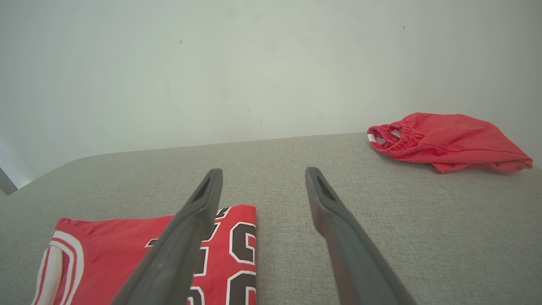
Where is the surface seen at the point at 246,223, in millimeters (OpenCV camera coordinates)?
(-26, 58, 219)

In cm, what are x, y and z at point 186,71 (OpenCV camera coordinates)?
(-24.6, -28.2, 60.5)

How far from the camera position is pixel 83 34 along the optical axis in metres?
0.584

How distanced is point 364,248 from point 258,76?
1.982 feet

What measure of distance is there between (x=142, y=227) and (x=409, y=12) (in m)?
0.703

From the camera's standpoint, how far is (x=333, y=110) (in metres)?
0.616

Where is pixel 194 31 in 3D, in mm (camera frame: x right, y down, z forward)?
(-207, -370, 556)

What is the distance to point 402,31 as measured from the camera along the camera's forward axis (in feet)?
1.669

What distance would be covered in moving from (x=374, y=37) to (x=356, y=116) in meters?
0.202

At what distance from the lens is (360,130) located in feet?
2.082

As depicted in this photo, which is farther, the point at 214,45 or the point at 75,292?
the point at 214,45

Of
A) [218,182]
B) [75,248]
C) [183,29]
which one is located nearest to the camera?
[218,182]

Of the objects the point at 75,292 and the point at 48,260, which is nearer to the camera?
the point at 75,292

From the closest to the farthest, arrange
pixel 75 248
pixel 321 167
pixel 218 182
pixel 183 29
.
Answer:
pixel 218 182
pixel 75 248
pixel 321 167
pixel 183 29

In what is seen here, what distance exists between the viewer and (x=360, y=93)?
0.586 meters

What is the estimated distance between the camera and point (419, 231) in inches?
8.44

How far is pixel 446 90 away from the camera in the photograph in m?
0.558

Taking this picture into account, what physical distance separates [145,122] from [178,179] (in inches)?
18.25

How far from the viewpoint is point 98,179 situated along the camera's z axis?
39.1 centimetres

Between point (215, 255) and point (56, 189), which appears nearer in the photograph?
point (215, 255)

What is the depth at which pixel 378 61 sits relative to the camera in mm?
545

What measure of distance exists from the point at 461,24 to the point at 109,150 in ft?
3.731

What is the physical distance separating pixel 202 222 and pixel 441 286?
20.7 centimetres
